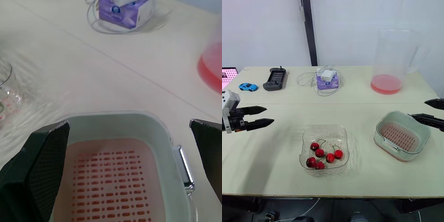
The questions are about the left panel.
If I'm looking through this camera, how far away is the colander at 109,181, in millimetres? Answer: 230
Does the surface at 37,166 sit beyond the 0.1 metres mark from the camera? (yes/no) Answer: no
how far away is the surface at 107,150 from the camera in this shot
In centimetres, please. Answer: 24.7
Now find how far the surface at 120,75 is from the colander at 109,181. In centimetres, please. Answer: 21.2
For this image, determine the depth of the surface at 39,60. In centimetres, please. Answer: 38.8
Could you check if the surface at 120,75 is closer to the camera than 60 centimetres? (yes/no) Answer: yes
